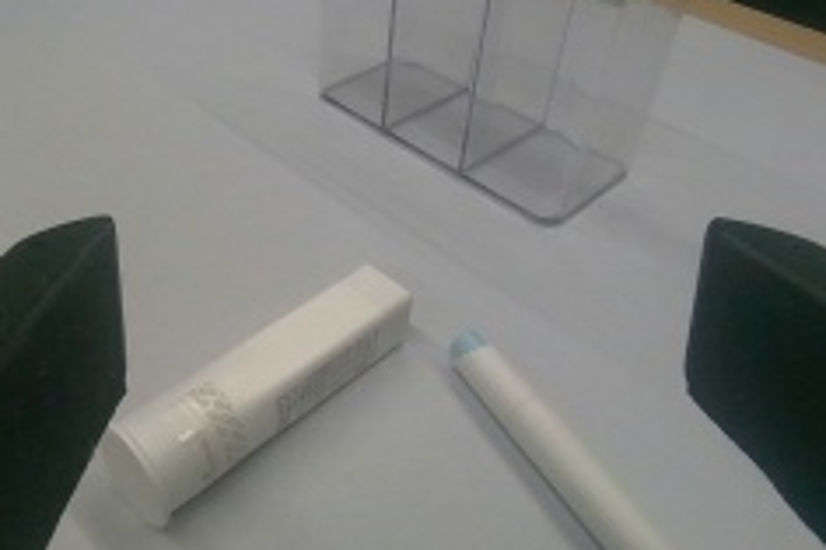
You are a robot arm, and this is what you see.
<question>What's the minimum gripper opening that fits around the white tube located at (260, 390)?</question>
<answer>Close to 2.4 cm.</answer>
